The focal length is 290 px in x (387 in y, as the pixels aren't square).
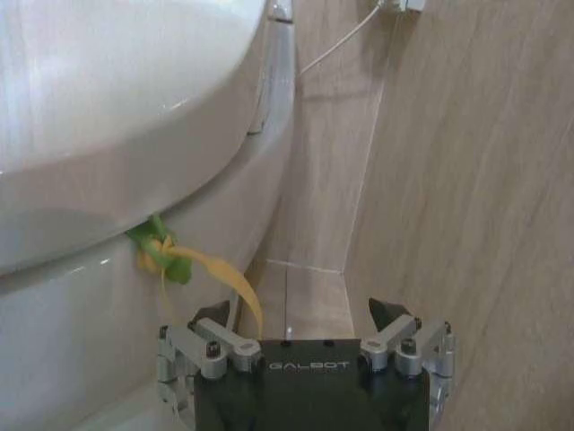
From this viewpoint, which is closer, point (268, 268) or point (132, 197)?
point (132, 197)

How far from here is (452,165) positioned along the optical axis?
481 millimetres

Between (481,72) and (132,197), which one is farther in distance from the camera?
(481,72)

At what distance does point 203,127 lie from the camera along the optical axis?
0.740 feet

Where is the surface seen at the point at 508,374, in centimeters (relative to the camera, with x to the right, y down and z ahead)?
(25.2, 13.2, 33.2)

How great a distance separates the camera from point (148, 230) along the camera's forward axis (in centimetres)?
20.3

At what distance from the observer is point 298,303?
82.8 cm

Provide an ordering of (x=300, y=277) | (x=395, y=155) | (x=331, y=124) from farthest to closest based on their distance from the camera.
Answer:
(x=300, y=277) → (x=331, y=124) → (x=395, y=155)

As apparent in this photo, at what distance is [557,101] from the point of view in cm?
30.6

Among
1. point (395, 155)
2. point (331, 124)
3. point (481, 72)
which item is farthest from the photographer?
point (331, 124)

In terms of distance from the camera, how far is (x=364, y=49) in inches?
28.53

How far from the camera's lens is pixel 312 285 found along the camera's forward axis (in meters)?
0.881

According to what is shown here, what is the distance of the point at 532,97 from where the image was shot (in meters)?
0.339

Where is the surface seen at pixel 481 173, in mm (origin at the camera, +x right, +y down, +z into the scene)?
(273, -52, 412)

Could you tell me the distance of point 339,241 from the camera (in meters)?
0.886

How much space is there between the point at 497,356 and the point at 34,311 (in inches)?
17.63

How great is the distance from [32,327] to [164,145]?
108 mm

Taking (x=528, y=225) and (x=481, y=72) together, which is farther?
(x=481, y=72)

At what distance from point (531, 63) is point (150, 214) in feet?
1.429

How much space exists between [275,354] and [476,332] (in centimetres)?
36.9

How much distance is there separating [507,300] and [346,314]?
507 mm

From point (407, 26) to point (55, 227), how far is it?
0.719m

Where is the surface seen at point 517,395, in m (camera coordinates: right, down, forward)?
(0.252, 0.144, 0.318)
